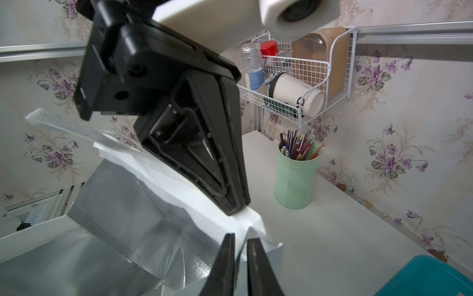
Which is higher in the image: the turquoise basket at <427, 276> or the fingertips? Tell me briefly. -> The fingertips are higher in the image.
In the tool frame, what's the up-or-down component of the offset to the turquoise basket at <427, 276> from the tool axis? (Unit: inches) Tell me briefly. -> 7.4 in down relative to the gripper axis.
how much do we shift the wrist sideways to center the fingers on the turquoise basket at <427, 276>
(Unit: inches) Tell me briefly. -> Close to 11.2 in to the right.
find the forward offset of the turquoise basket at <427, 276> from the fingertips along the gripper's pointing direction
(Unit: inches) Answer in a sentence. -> The turquoise basket at <427, 276> is 3.2 in ahead.
